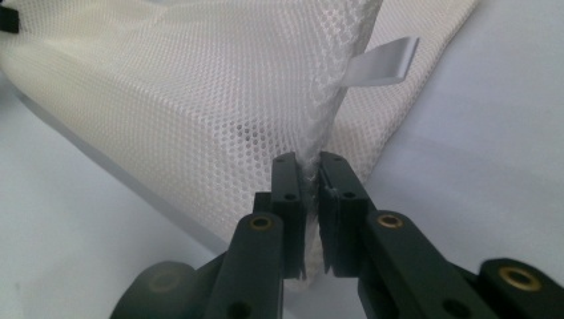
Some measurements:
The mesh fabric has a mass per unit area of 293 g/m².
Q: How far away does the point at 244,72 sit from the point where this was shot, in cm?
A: It's about 20.5 cm away.
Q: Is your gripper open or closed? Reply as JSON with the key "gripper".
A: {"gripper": "closed"}
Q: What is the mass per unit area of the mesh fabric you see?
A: The mesh fabric has a mass per unit area of 293 g/m².
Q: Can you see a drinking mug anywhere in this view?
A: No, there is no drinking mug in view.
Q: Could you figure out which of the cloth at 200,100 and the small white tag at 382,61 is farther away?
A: The cloth is more distant.
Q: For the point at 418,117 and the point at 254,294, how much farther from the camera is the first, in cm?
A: 13.0 cm more distance.
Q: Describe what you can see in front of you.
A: A piece of off-white mesh fabric with a small pale tag lies over a plain white surface. My two black fingers are pinching a fold of the mesh. A small bit of something black shows at the top left edge of the view.
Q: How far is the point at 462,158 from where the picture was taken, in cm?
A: It's 15.5 cm away.
